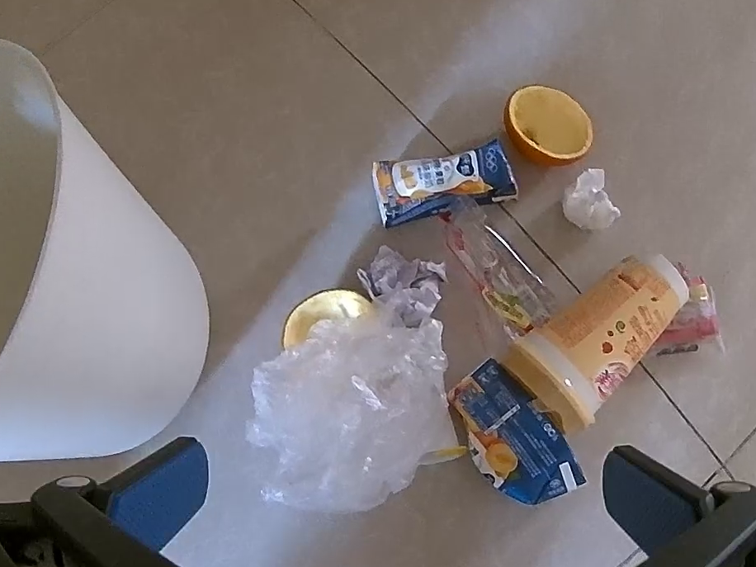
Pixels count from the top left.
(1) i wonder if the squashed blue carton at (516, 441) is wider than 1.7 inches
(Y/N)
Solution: Y
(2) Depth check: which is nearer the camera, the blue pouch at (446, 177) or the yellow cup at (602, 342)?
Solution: The yellow cup
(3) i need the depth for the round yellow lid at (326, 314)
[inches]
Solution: Approximately 17.6 inches
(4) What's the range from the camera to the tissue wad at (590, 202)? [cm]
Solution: Approximately 47.1 centimetres
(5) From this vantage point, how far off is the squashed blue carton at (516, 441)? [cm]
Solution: Approximately 43.2 centimetres
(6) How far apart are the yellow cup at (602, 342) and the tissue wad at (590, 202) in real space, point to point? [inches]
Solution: Approximately 5.1 inches
